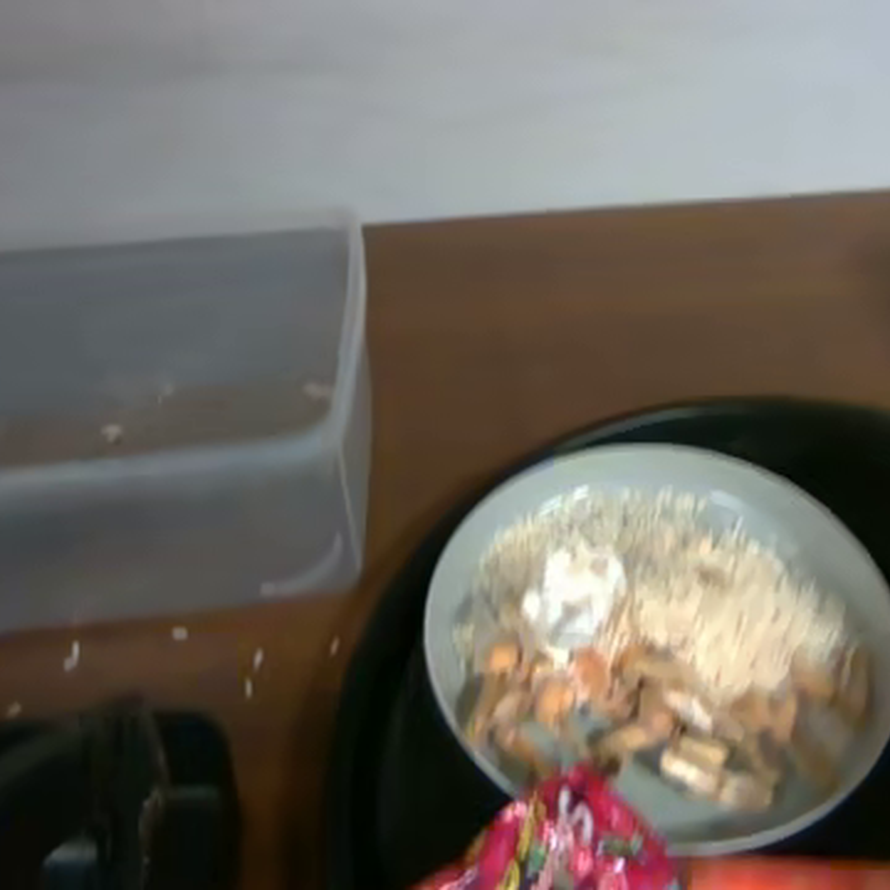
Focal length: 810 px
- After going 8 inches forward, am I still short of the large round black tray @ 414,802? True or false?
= false
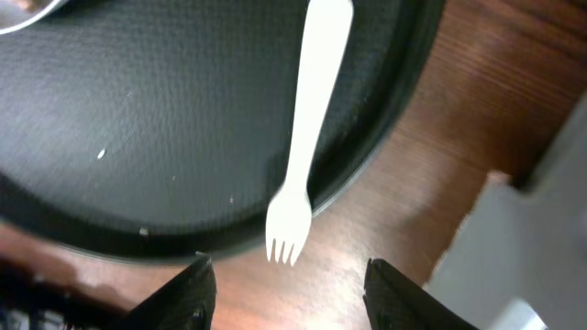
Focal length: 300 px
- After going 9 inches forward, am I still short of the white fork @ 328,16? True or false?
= false
